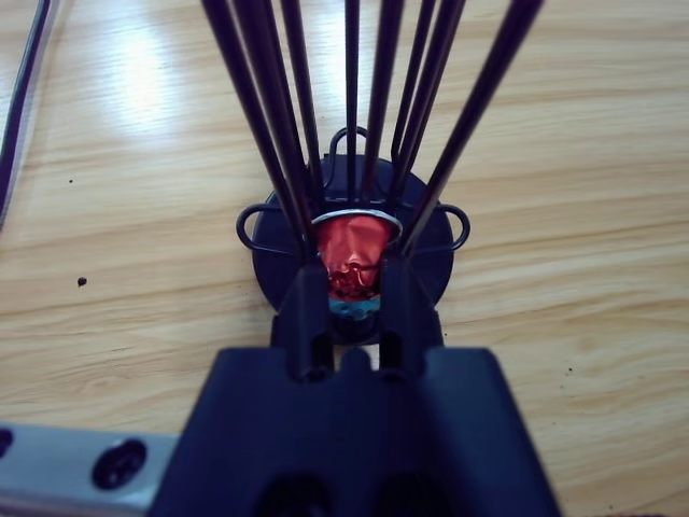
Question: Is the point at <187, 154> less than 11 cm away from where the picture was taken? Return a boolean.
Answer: false

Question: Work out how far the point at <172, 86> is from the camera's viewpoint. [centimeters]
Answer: 20.3 cm

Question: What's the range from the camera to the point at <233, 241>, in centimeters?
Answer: 17.8 cm

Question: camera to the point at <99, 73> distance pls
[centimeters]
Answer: 20.4 cm

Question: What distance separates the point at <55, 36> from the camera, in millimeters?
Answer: 212 mm

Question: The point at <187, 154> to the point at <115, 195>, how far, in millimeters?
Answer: 47 mm

